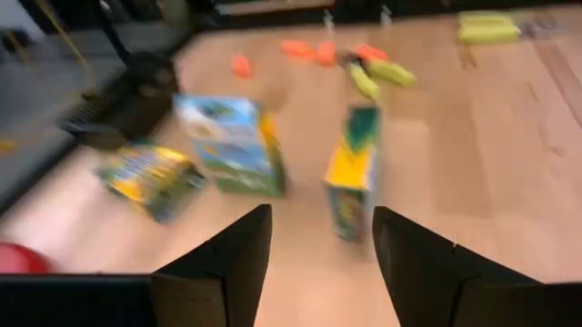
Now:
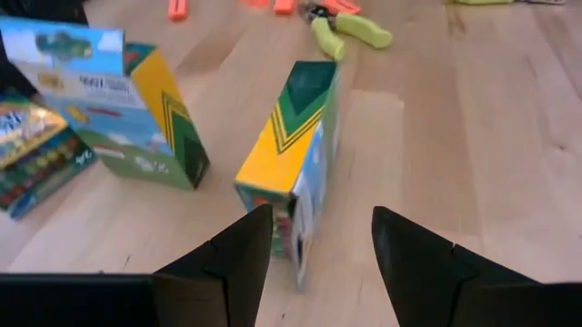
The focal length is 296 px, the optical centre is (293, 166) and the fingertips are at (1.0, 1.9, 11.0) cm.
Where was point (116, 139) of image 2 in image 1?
[235, 166]
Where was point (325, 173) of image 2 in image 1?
[379, 177]
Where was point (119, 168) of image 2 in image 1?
[229, 187]
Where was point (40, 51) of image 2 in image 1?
[204, 115]
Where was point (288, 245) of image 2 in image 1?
[359, 225]
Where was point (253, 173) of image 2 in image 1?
[338, 178]
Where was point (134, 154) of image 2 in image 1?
[242, 177]
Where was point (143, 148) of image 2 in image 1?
[253, 172]
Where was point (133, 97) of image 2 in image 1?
[255, 138]
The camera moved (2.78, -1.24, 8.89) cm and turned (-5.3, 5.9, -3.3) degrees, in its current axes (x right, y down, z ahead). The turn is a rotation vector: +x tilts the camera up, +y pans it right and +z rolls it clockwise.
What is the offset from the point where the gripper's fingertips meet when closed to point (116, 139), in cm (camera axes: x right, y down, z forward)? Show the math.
In image 1: (235, 166)
Lens distortion: small
With the camera's turn undone = (235, 166) rotated by (5.3, -5.9, 3.3) degrees = (203, 134)
Parallax in x = 203 - 116 = 87 px
Pixels from centre = 203 - 293 = -90 px
Depth = (focal length × move right - pixels from centre × move ahead) / parallax = (296 × 2.78 - (-90) × 8.89) / 87 = (822.88 - (-800.1)) / 87 = 1622.98 / 87 = 18.7 cm
Right of the camera ≈ -11.4 cm
Down from the camera ≈ -1.7 cm
Offset = (right, down, depth) - fingertips = (-11.4, -1.7, 18.7) - (1.0, 1.9, 11.0) = (-12.4, -3.6, 7.7) cm
Between the fingers? no
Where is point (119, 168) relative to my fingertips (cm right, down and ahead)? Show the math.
In image 1: (229, 187)
Lens distortion: small
With the camera's turn undone = (229, 187) rotated by (5.3, -5.9, 3.3) degrees = (196, 155)
Parallax in x = 196 - 119 = 77 px
Pixels from centre = 196 - 293 = -97 px
Depth = (focal length × move right - pixels from centre × move ahead) / parallax = (296 × 2.78 - (-97) × 8.89) / 77 = (822.88 - (-862.33)) / 77 = 1685.21 / 77 = 21.9 cm
Right of the camera ≈ -13.1 cm
Down from the camera ≈ 0.1 cm
Offset = (right, down, depth) - fingertips = (-13.1, 0.1, 21.9) - (1.0, 1.9, 11.0) = (-14.1, -1.8, 10.9) cm
Between the fingers? no
